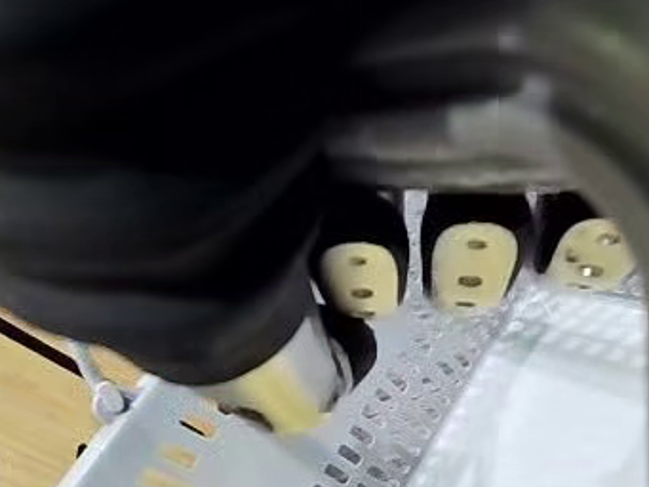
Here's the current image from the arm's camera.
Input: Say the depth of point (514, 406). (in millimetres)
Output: Looking through the camera, point (514, 406) is about 338 millimetres away.
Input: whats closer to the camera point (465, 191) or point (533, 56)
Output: Of point (465, 191) and point (533, 56), the one in front from the camera's view is point (533, 56).
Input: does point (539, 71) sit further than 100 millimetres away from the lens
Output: Nope
